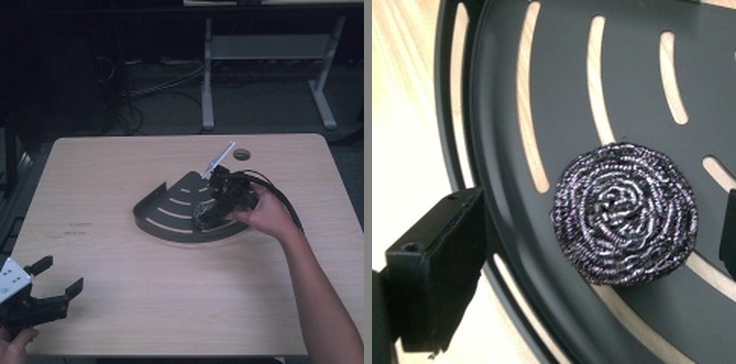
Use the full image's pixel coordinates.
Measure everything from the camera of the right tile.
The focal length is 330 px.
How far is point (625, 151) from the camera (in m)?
0.130
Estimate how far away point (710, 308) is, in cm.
14.8
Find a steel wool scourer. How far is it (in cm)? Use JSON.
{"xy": [625, 211], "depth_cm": 12.1}
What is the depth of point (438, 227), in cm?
7.5
